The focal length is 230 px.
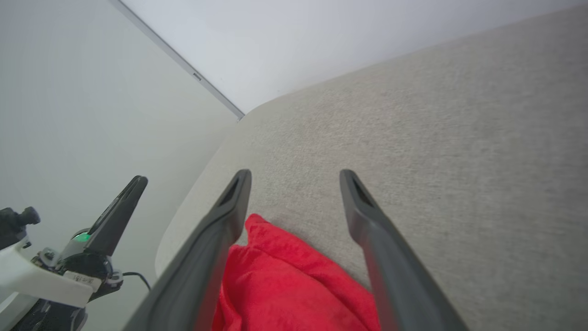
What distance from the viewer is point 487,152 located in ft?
0.570

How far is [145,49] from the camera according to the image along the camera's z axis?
2.777 ft

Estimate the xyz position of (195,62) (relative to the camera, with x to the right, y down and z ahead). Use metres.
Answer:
(-0.410, -0.425, 0.934)

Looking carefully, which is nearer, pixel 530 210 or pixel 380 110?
pixel 530 210

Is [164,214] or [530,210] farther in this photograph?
[164,214]

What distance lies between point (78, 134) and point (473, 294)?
1.074m

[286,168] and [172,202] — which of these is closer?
[286,168]

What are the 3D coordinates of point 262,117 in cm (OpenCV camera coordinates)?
(-7.8, -11.6, 56.2)

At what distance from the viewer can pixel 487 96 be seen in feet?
0.665

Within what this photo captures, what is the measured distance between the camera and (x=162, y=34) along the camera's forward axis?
86.9 centimetres

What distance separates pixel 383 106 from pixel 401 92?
1.14 inches

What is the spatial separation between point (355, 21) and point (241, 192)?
537mm

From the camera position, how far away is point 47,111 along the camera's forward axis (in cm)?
68.2

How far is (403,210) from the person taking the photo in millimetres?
190

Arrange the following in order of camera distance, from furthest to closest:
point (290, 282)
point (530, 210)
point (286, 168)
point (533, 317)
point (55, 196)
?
point (55, 196) > point (286, 168) > point (290, 282) > point (530, 210) > point (533, 317)

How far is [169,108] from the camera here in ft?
3.026

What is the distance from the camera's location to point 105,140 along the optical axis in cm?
79.9

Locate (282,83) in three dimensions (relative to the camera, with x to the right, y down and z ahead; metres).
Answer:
(-0.037, -0.279, 0.782)

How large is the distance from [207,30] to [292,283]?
81.9 centimetres

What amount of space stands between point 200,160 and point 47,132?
50.3cm

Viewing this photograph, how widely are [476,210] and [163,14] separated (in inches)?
39.80

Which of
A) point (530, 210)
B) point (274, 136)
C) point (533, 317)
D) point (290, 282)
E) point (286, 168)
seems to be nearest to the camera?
point (533, 317)

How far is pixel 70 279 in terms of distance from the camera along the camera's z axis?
18.1cm
